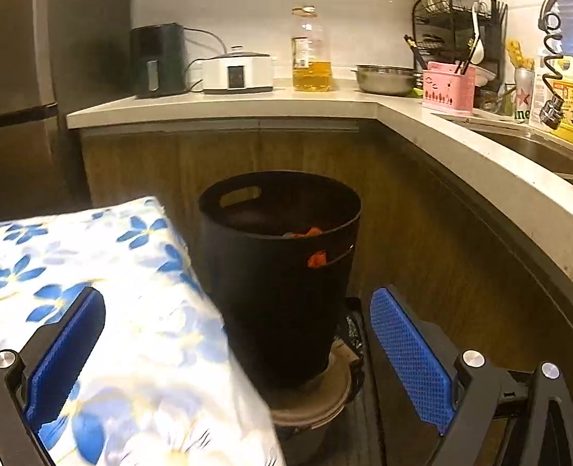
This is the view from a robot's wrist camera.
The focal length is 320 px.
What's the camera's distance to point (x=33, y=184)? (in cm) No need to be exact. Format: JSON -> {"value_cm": 83}
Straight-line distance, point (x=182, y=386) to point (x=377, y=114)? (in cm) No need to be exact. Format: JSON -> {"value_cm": 81}
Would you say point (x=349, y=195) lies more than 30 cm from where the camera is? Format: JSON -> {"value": true}
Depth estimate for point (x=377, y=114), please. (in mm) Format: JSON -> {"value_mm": 830}
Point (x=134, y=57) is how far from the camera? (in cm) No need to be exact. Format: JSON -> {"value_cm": 103}
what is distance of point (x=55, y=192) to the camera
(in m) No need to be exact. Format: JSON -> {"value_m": 0.85}
